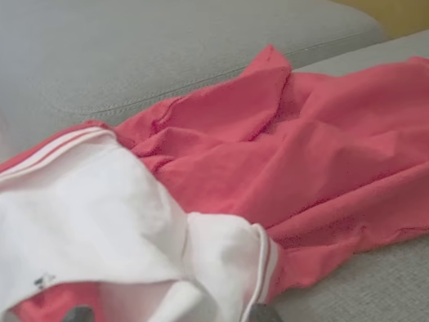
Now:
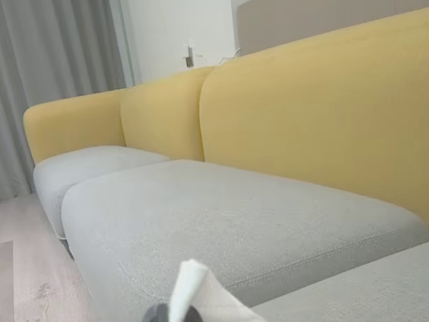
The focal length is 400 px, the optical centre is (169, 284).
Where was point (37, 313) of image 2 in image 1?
out of view
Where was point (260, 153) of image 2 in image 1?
out of view
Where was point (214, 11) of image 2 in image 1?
out of view
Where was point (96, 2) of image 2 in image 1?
out of view
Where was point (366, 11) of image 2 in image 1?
out of view
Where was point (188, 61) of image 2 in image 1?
out of view
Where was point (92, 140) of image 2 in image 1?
out of view
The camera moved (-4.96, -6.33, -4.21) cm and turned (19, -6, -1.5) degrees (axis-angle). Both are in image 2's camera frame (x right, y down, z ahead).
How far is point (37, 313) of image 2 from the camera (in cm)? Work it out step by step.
Same point in image 1: out of view, so can't triangulate
Depth ≈ 133.2 cm
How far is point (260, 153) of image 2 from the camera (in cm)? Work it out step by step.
Same point in image 1: out of view, so can't triangulate
Depth ≈ 123.6 cm
